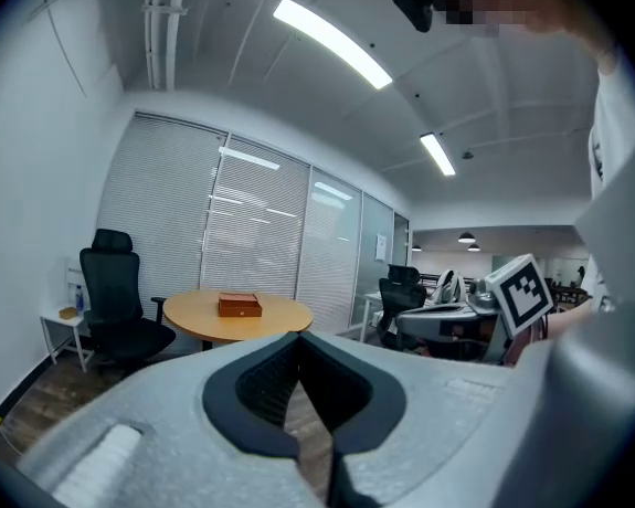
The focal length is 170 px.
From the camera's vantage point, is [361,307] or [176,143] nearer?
[176,143]

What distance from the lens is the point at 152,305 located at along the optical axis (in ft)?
3.504

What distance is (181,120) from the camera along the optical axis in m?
1.102

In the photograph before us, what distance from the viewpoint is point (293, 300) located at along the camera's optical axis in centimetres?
142.0

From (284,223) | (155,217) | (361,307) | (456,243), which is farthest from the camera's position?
(456,243)

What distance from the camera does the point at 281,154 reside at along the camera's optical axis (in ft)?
6.017

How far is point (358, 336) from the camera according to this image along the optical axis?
103.72 inches

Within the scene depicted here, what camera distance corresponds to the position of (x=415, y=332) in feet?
0.641

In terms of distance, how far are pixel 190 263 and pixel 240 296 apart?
2.470 feet

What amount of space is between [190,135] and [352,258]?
2694mm

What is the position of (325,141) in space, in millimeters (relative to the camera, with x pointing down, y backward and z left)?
(-1731, -2284, -141)

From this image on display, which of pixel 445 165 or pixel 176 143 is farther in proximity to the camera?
pixel 445 165

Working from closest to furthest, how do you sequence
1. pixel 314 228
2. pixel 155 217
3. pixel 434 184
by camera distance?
1. pixel 155 217
2. pixel 314 228
3. pixel 434 184

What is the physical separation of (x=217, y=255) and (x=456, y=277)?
8.577ft

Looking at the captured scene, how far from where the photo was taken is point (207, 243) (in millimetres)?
1404

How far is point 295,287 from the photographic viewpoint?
6.688ft

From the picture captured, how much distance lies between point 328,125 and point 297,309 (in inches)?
108.90

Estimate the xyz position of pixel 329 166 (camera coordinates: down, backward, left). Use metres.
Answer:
(-1.332, -2.352, -0.198)

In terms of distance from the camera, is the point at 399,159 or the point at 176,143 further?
the point at 399,159

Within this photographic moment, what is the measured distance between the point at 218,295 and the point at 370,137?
363.1 cm

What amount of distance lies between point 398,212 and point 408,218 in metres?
0.597

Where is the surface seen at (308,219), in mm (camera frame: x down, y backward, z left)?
(-452, -2123, 112)

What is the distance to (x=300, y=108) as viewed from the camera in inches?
77.99
